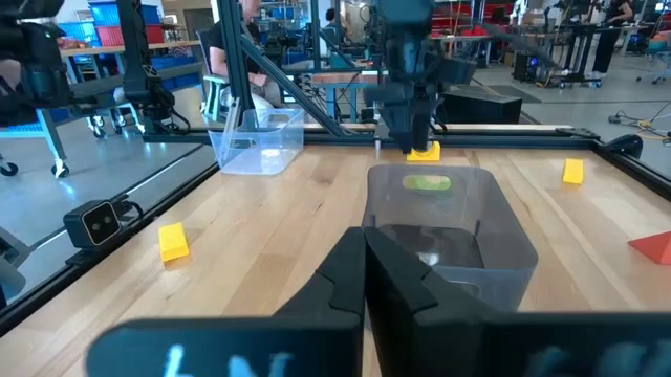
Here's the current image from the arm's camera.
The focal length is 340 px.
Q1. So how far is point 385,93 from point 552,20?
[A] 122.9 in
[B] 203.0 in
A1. B

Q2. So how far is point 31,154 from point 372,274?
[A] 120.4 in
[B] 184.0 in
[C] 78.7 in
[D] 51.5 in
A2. B

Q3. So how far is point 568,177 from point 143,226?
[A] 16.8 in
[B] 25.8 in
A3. B

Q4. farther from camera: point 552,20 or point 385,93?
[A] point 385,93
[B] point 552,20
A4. B

